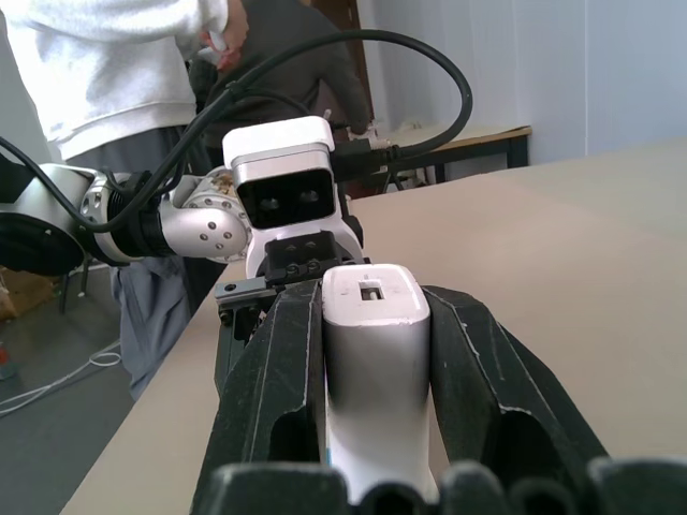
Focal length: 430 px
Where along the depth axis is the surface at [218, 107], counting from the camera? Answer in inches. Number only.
8.7

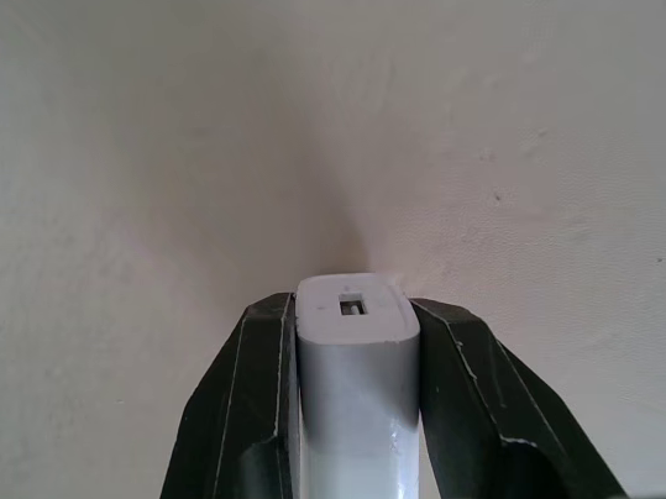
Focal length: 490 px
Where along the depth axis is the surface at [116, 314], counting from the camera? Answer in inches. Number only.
4.9

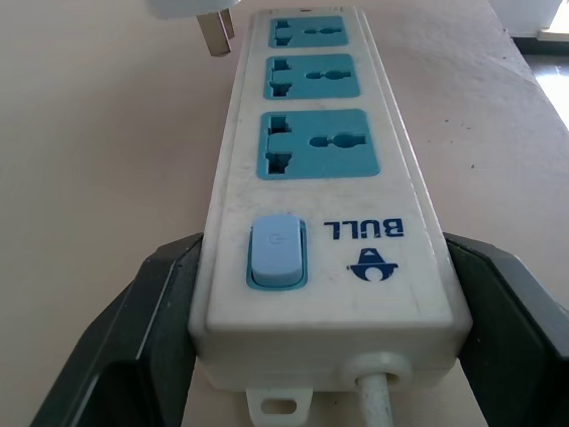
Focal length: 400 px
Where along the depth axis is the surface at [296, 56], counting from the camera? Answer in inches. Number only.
6.2

